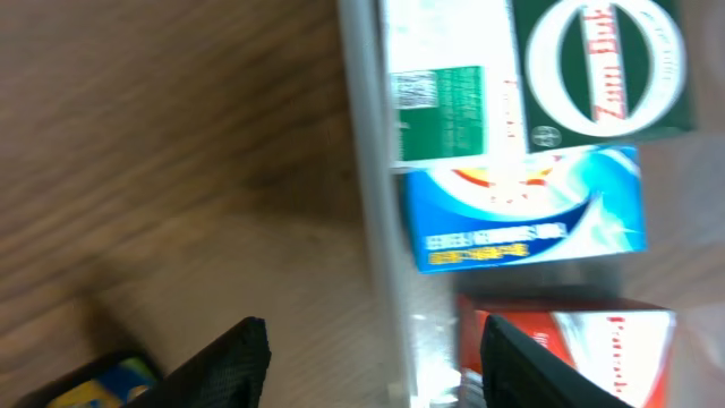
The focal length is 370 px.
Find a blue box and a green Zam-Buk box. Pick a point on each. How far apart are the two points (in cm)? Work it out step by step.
Blue box: pixel (547, 209), depth ~ 16.0 cm
Green Zam-Buk box: pixel (570, 64), depth ~ 14.6 cm
Gap across the image ~ 5.8 cm
Depth gap = 16.0 - 14.6 = 1.4 cm
Straight-line distance = sqrt(gap across the image**2 + depth gap**2) = sqrt(5.8**2 + 1.4**2) = 6.0 cm
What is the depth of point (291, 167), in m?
0.197
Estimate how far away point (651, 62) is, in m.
0.143
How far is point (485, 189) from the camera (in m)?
0.160
